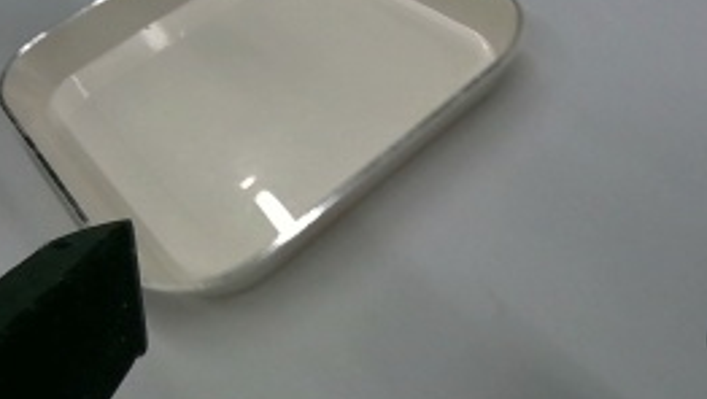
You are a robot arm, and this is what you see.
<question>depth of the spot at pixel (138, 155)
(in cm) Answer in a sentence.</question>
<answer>In this image, the depth of the spot at pixel (138, 155) is roughly 20.3cm.</answer>
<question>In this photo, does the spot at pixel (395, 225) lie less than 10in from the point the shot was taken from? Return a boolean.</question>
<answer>True</answer>
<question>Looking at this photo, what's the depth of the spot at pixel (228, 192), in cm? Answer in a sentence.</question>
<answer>Looking through the camera, the spot at pixel (228, 192) is about 18.5cm away.</answer>
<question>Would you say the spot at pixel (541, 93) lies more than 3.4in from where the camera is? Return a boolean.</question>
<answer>True</answer>
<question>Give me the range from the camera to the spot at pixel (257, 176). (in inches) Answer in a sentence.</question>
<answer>The distance between the lens and the spot at pixel (257, 176) is 7.4in.</answer>
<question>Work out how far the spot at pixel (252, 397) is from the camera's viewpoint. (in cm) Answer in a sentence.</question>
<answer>Looking through the camera, the spot at pixel (252, 397) is about 14.7cm away.</answer>
